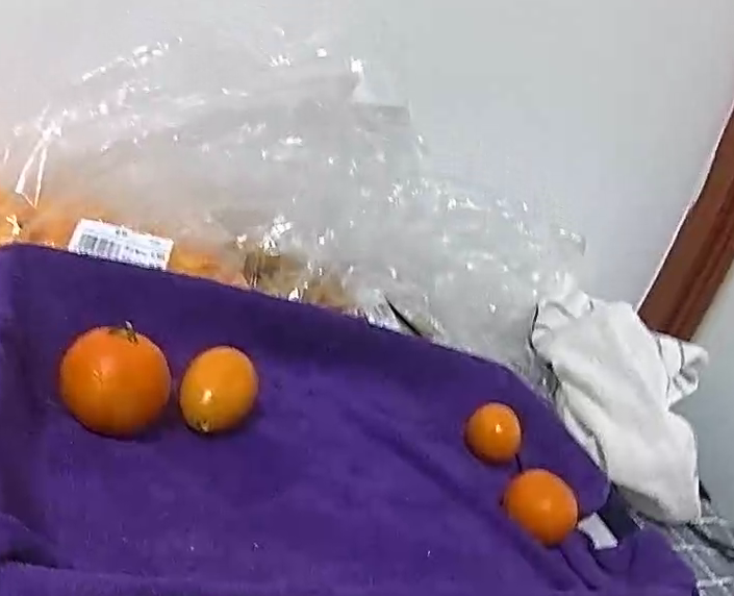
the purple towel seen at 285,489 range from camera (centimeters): 25
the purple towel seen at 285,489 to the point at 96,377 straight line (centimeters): 9
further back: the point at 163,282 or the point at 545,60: point at 545,60
